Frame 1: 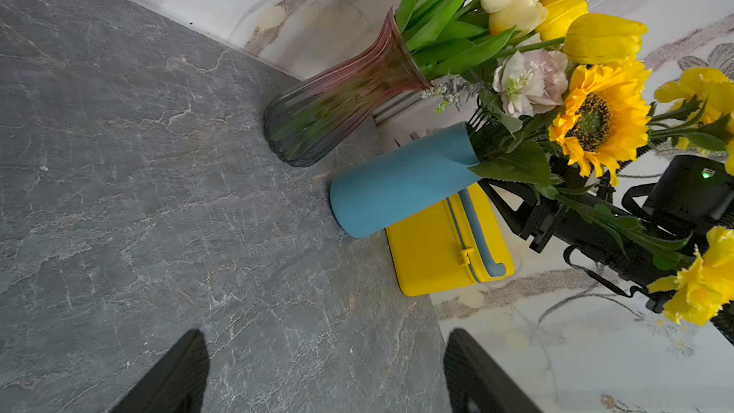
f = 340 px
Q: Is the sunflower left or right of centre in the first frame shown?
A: right
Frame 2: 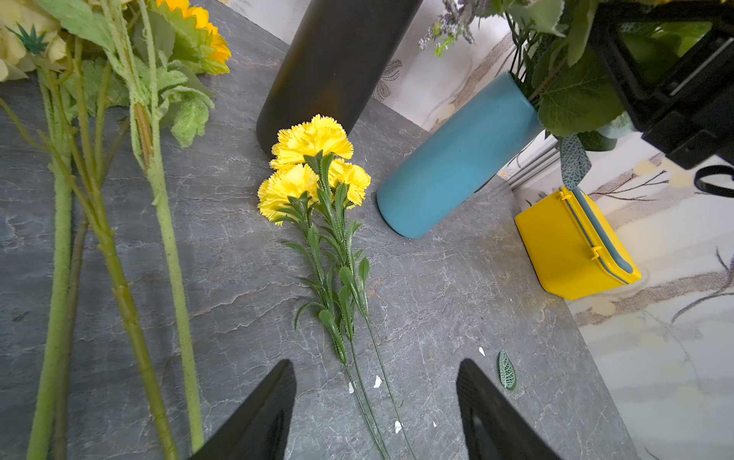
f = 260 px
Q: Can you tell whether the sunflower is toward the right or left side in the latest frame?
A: left
